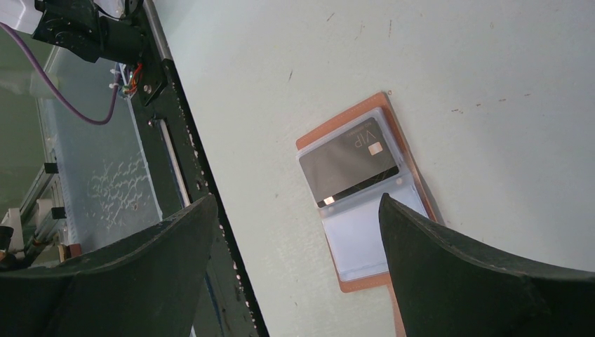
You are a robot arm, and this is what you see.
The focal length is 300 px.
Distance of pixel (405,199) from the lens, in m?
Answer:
About 0.249 metres.
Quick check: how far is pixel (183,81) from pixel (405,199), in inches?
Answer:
My estimate is 14.4 inches.
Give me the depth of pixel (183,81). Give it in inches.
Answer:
Roughly 17.8 inches.
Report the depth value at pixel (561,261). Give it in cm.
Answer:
It's 19.9 centimetres away.
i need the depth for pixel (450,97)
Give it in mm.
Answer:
Estimated at 239 millimetres.
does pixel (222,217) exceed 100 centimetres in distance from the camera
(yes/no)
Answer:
No.
